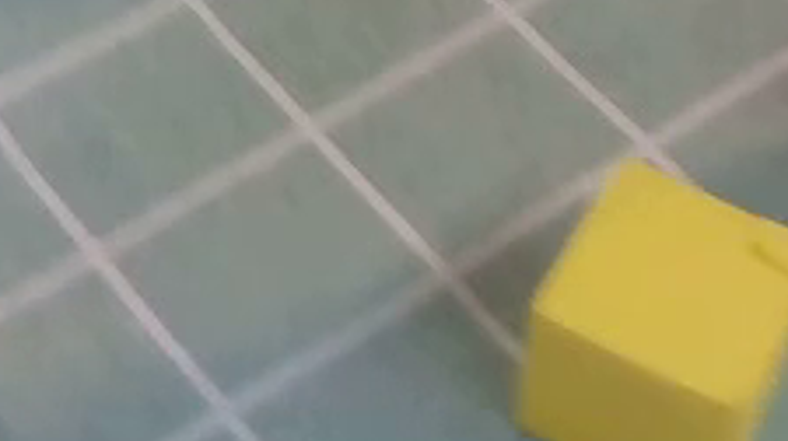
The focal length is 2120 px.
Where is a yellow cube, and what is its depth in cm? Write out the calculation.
Position in the image: (667, 316)
Opposite edges: (546, 284), (776, 386)
Apparent span = sqrt((776 - 546)^2 + (386 - 284)^2) = 252 px
Real span: about 3.8 cm
Depth = focal length * real span / apparent span = 2120 * 3.8 / 252 = 32.0 cm
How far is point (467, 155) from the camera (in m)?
0.39
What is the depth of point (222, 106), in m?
0.40
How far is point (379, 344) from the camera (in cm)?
36.9
